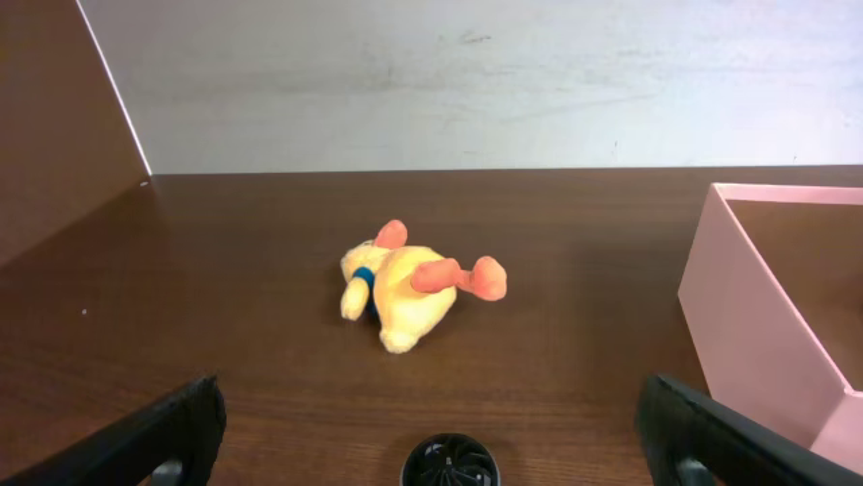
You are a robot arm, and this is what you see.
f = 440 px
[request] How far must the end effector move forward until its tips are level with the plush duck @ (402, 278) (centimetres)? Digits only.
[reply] 20.4
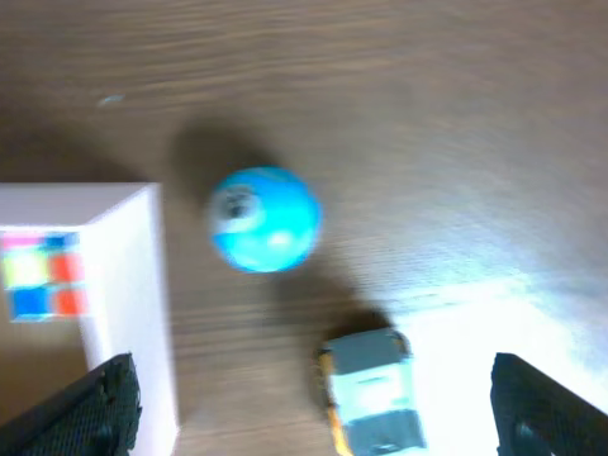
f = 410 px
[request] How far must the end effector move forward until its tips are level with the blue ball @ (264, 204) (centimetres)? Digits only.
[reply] 12.2
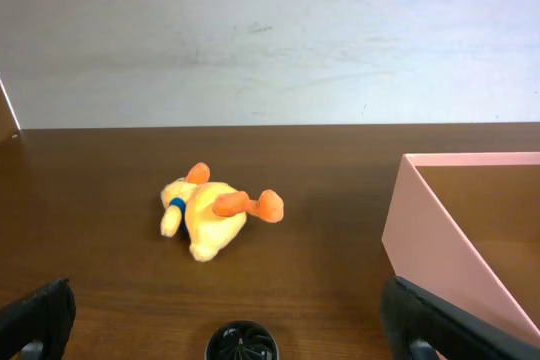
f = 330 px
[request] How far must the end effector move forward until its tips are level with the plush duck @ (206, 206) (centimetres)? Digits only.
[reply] 20.4
